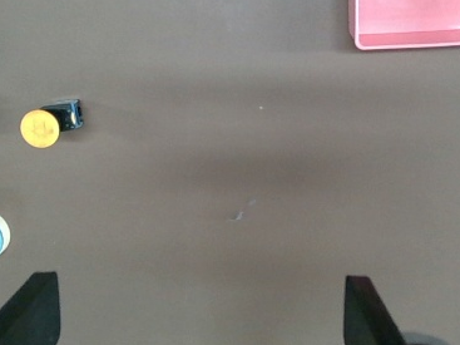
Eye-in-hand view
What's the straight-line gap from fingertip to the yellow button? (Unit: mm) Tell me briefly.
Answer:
The straight-line distance between the gripper tips and the yellow button is 376 mm.
